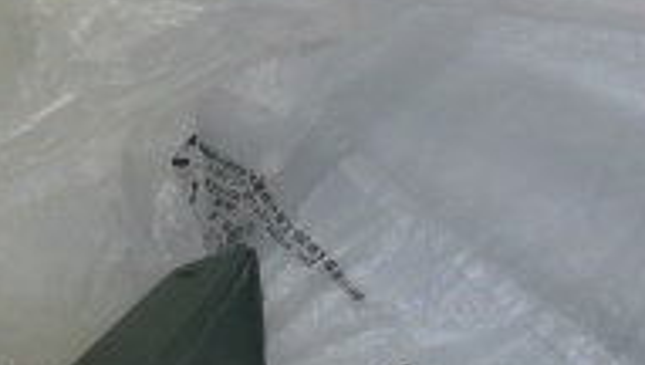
### Estimate how far from the lens pixel <471, 251> is. Give it in cm.
19.2 cm.

### Estimate how far from the lens pixel <342, 339> is. Give it in cm.
18.8 cm.

### Estimate how far from the lens pixel <514, 292> is. Give it in cm.
18.1 cm.

### Estimate how far from the lens pixel <352, 59> is. Give it in cm.
24.6 cm.

### Estimate how far from the lens pixel <295, 305> is. Give it in cm.
19.8 cm.

### Estimate how far from the lens pixel <123, 343> is. Give it in cm.
7.7 cm.

### the depth at pixel <352, 224>, in cm?
20.9 cm.

### How far is pixel <352, 59> away from pixel <123, 343>, in cm?
18.1 cm.

